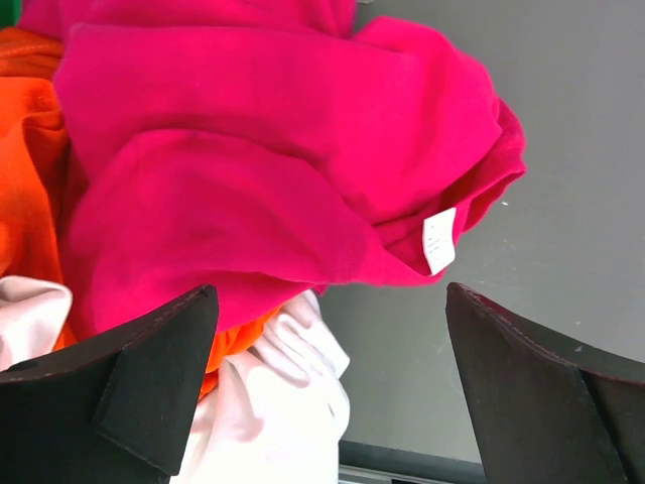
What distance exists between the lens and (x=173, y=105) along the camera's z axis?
199 millimetres

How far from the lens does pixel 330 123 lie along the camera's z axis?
0.205 meters

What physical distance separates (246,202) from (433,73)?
0.131m

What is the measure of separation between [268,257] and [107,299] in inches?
3.17

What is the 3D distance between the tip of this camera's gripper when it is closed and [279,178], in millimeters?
78

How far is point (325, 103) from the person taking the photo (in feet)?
0.661

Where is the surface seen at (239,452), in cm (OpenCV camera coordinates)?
(-4.7, 11.1, 20.7)

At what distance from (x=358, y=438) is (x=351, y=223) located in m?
0.226

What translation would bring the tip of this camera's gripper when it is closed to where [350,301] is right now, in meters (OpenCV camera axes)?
(0.017, 0.029, 0.169)

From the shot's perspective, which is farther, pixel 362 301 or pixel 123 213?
pixel 362 301

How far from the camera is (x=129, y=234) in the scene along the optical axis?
0.655ft

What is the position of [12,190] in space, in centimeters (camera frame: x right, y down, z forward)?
(-14.8, -2.5, 18.3)

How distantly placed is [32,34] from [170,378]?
0.242 m

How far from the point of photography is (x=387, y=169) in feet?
0.738

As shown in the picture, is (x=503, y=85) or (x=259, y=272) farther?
(x=503, y=85)

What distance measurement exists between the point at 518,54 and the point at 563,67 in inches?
1.38

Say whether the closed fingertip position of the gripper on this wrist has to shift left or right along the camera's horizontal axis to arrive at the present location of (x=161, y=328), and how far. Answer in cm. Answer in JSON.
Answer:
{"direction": "left", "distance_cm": 4.4}

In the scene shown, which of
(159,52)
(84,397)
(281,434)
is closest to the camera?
(84,397)

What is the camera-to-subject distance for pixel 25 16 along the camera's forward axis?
0.234 metres

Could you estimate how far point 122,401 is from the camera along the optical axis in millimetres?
83

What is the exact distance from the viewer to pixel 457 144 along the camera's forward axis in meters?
0.232

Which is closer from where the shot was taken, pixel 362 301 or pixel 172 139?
pixel 172 139

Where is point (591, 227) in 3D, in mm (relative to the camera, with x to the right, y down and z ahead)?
(207, -12, 307)

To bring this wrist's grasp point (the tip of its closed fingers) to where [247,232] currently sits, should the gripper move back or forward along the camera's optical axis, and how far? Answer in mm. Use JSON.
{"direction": "forward", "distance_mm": 50}

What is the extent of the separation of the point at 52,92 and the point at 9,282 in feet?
0.343

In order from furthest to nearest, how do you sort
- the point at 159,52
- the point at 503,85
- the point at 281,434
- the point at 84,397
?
the point at 503,85 → the point at 281,434 → the point at 159,52 → the point at 84,397

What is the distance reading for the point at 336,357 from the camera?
25.6 centimetres
